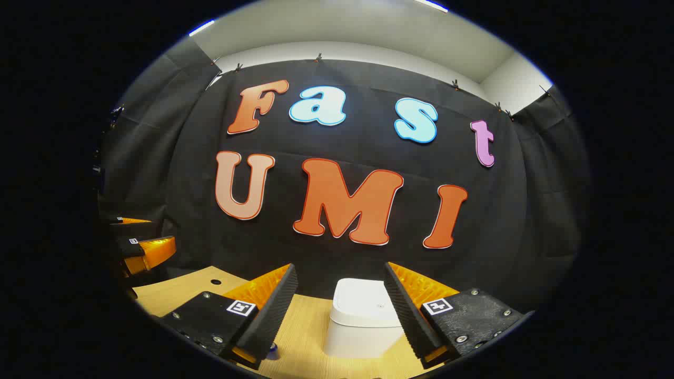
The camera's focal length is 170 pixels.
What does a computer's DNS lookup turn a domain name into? An IP address
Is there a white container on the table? Yes, there is
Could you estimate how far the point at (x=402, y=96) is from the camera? The camera is 20.9 inches from the point at (x=402, y=96).
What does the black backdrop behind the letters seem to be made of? Fabric
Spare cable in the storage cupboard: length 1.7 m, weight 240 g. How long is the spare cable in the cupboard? The spare cable is 1.7 m long.
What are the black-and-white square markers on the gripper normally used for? Visual tracking or pose estimation
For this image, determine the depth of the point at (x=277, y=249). The camera is 21.1 inches from the point at (x=277, y=249).
